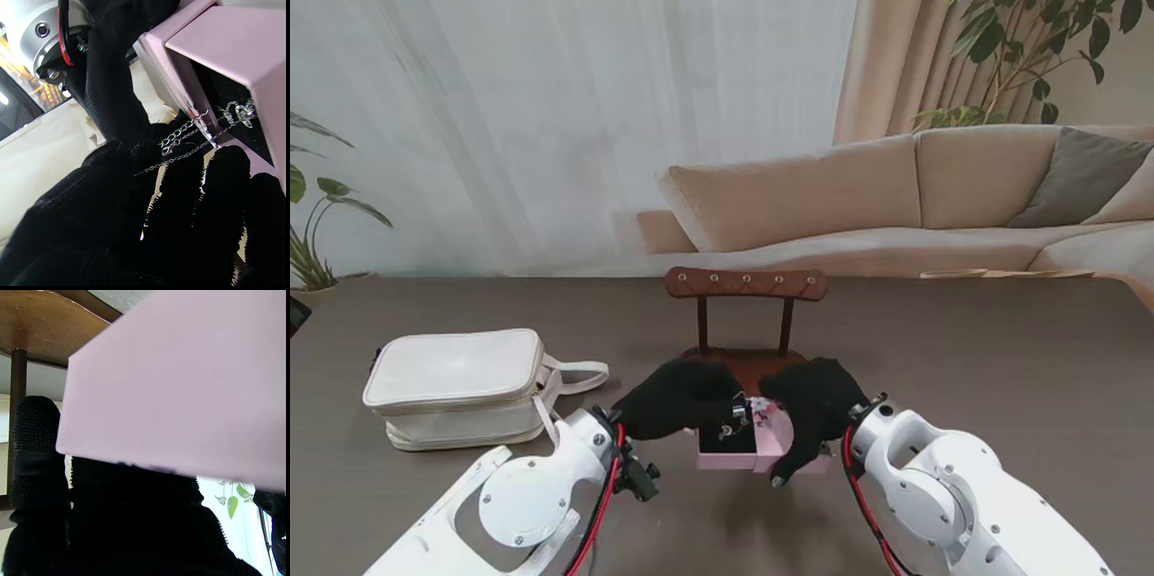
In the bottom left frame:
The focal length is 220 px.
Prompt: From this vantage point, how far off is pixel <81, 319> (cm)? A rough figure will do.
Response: 18

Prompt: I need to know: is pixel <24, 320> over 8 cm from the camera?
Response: yes

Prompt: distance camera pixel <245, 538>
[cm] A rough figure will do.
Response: 95

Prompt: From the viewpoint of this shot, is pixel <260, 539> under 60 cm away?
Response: no

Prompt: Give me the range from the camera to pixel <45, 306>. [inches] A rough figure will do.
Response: 6

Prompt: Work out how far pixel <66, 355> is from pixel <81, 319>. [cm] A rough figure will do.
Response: 7

